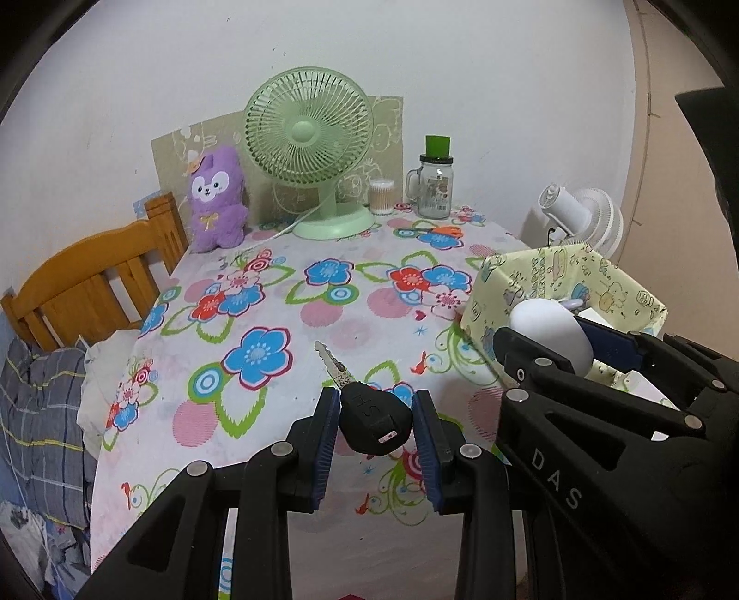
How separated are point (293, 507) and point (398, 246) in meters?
0.462

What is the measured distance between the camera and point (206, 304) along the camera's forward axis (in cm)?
37.5

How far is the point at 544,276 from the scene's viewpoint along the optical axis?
28.6 cm

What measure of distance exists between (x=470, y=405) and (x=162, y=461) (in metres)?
0.299

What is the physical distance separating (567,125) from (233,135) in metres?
0.984

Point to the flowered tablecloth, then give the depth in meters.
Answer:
[287,295], 0.382 meters

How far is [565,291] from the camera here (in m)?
0.316

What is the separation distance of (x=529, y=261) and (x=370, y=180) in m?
0.491

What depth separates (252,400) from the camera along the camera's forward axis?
0.828ft

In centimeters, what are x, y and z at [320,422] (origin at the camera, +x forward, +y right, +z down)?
(9.1, -1.8, 3.4)

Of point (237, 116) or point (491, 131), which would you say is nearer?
point (237, 116)

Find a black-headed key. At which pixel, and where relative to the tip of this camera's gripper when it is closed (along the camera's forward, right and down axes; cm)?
(374, 417), offset (-1.7, 0.1, 0.5)

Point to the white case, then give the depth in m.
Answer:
(549,333), 0.124 m

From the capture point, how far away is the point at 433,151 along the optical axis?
0.493 meters

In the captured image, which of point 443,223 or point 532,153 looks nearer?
point 443,223

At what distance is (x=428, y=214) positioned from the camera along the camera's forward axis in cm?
58.0

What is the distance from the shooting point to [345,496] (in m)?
0.185

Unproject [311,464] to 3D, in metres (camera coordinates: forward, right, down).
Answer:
(0.071, -0.017, 0.040)

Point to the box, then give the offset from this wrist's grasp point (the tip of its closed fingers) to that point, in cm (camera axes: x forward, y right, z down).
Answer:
(595, 276), offset (15.0, 28.8, -9.4)

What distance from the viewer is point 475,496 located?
57 mm
